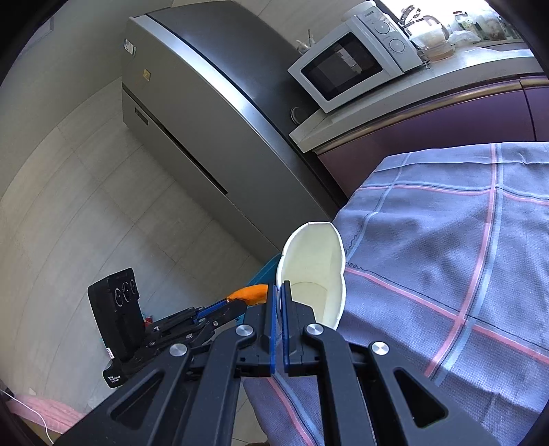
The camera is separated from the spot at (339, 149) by 0.603 m.
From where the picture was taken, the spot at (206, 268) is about 1.428 m away.
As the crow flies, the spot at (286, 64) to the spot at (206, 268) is 1.343 m.
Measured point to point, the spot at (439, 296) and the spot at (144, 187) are 1.544 m apart.
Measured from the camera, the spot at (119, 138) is 1.086 m away.
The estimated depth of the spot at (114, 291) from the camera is 0.145 m.
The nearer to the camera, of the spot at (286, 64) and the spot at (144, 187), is the spot at (286, 64).
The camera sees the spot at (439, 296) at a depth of 0.134 m.
